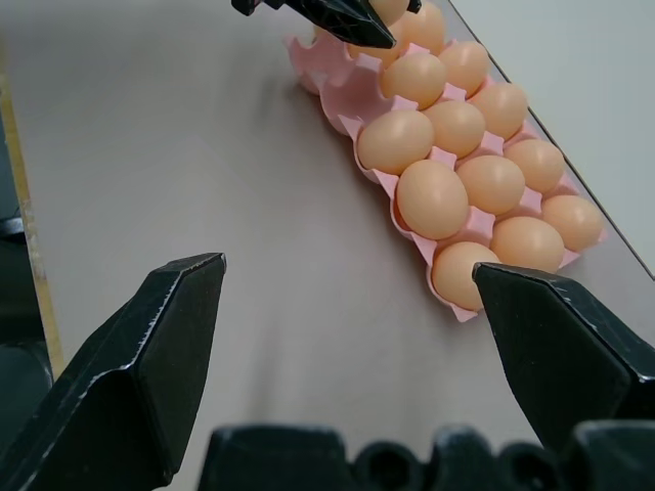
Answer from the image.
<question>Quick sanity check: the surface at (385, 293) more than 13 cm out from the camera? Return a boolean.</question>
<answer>True</answer>
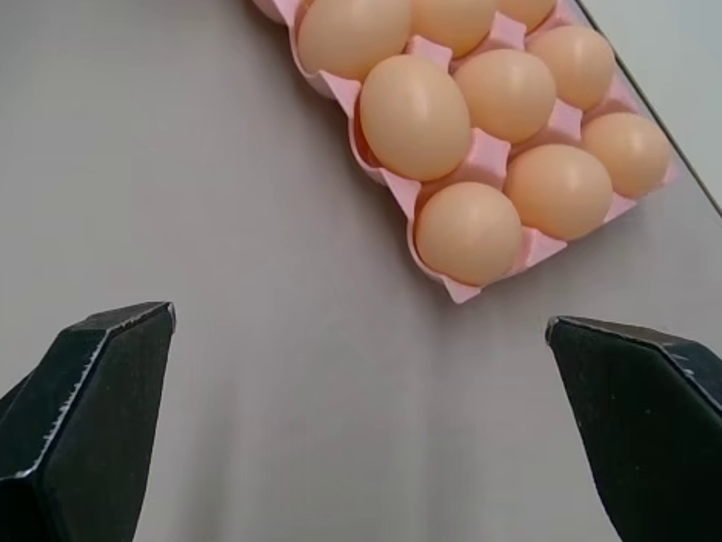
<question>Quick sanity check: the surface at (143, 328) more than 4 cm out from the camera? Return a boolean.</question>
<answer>True</answer>
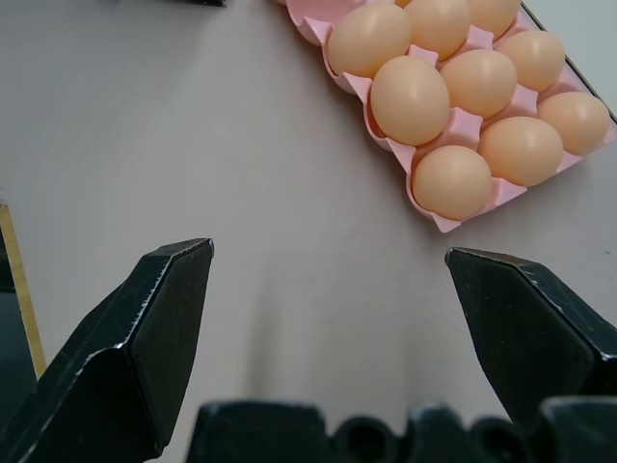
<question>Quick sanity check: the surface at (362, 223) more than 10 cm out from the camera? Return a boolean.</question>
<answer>True</answer>
